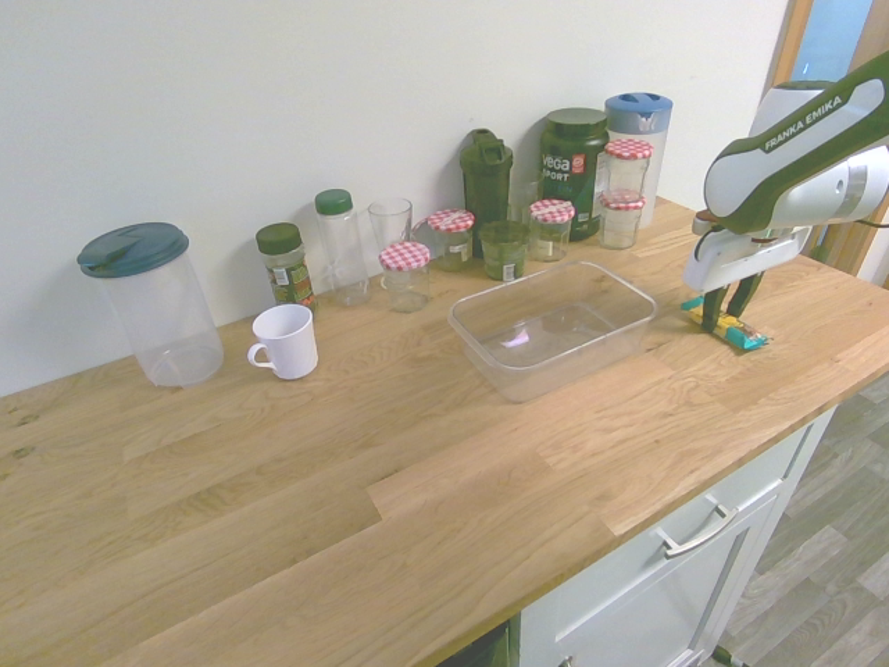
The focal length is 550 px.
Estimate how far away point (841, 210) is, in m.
0.567
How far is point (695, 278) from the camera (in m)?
0.722
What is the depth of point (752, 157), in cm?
54.3
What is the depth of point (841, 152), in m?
0.458
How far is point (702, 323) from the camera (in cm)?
82.3
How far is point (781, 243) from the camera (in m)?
0.751
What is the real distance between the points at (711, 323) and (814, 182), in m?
0.289
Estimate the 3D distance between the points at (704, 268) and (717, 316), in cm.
12.4
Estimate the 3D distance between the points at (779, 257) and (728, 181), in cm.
26.9
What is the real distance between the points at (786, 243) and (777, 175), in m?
0.287
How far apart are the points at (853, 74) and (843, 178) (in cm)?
14.1
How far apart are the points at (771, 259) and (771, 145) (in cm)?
29.0
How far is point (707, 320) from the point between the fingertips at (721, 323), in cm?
4.2
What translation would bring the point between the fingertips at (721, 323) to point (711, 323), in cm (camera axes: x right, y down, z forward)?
-3.0, 0.1, -3.1
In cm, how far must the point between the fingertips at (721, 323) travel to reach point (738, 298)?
4.4
